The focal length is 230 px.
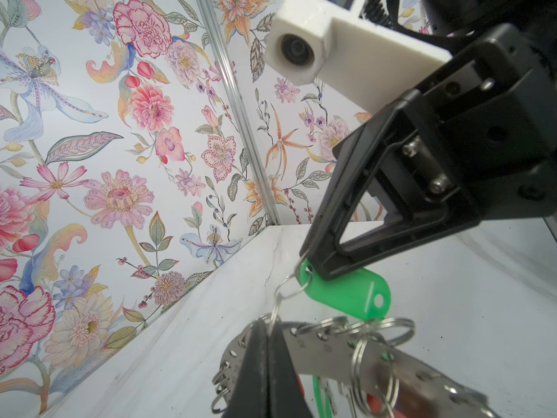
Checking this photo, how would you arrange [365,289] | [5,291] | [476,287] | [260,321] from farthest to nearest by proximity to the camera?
1. [5,291]
2. [476,287]
3. [365,289]
4. [260,321]

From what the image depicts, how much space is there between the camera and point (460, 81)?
4.02 inches

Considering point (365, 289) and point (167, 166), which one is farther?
point (167, 166)

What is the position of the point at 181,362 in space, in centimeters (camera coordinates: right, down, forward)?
(-17.5, 25.6, 41.9)

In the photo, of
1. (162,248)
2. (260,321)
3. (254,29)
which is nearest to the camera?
(260,321)

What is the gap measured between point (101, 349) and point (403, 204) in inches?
26.49

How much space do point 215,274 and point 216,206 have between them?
21.0 centimetres

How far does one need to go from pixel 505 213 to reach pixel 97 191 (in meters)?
0.670

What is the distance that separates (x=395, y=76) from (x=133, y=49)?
2.448 feet

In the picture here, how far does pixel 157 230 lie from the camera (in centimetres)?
62.5

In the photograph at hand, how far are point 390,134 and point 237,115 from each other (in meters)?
0.848

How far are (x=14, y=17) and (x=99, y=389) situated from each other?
0.700 metres

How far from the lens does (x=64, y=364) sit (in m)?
0.464

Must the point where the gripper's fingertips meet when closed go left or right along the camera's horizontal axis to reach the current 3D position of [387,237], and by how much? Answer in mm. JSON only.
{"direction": "right", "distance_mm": 57}

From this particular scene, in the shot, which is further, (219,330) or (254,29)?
(254,29)

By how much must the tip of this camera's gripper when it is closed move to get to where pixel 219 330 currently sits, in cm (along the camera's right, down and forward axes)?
(-11.3, 17.5, 36.9)

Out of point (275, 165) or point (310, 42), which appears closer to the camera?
point (310, 42)

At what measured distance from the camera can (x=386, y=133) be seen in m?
0.112

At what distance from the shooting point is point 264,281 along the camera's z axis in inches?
22.52

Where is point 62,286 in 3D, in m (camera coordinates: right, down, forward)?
(-0.450, 0.150, 0.468)

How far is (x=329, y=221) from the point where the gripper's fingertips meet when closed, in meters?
0.055

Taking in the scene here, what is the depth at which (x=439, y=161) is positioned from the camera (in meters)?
0.111

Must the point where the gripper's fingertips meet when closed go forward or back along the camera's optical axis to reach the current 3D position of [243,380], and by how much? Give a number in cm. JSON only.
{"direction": "back", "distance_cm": 2.9}

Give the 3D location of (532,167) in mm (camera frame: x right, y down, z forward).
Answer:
(95, -15, 93)

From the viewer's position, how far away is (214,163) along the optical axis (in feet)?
2.585

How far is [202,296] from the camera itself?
598 millimetres

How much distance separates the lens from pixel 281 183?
2.979 feet
